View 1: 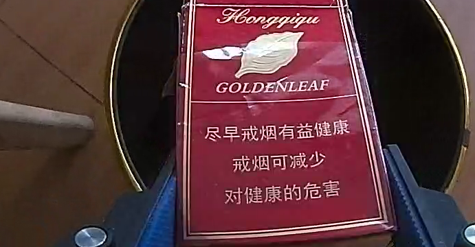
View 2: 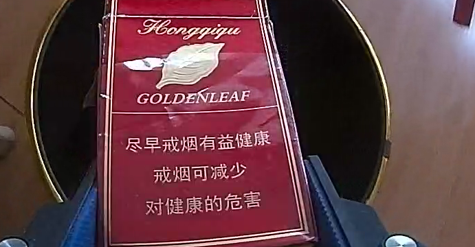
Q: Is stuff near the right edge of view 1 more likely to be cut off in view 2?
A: no
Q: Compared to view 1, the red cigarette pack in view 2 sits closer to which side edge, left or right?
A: left
